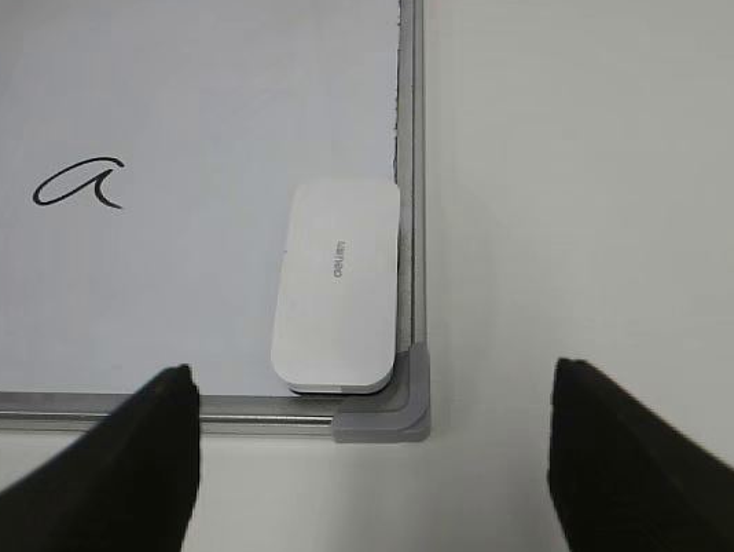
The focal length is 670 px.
What's the distance from my viewpoint to pixel x=393, y=343? (Unit: meters) Just the number.
0.318
Can you measure pixel x=433, y=101 to pixel x=131, y=390? (Unit: meters) Just the number.
0.272
Am I right that pixel x=131, y=390 is closer to the camera than pixel x=433, y=101, or not?
yes
